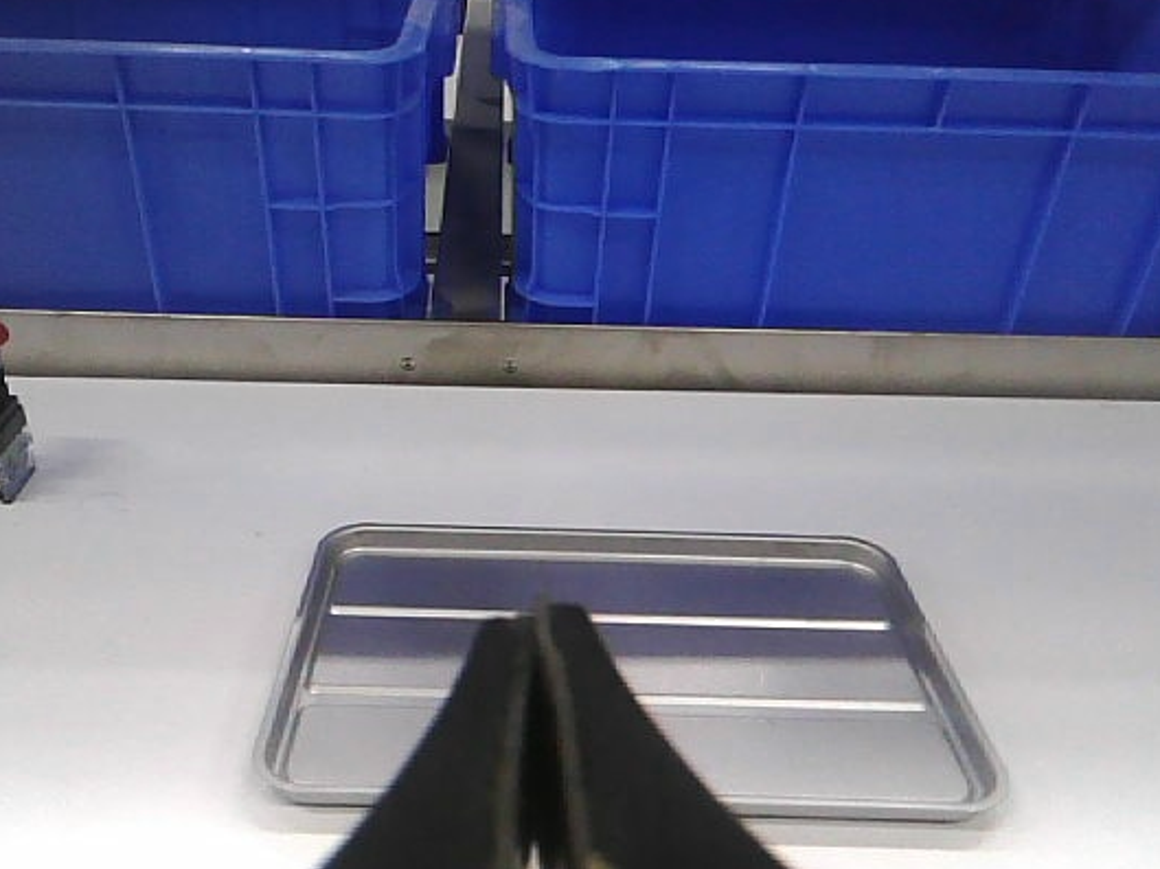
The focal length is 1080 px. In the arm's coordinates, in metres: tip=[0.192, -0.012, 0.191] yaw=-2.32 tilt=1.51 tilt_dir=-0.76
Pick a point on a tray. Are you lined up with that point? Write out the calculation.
Tray: at (781, 655)
Spot straight below the gripper: below the image
Gap right in the image ≈ 0.101 m
Gap up in the image ≈ 0.235 m
Image right, in the arm's axes = (cos(yaw), sin(yaw)) = (cos(-2.32), sin(-2.32)) = (-0.681, -0.732)
Image up, in the arm's axes = (-sin(yaw), cos(yaw)) = (0.732, -0.681)
Move = gap right · image right + gap up · image up = 0.101 · (-0.681, -0.732) + 0.235 · (0.732, -0.681) = (0.103, -0.234) m
Goal = tip + move = (0.192, -0.012) + (0.103, -0.234) = (0.295, -0.246) m
Length of the move = √(0.103² + (-0.234)²) = 0.256 m
Lined up (within 0.02 m)? 0.256 ≥ 0.02, so no
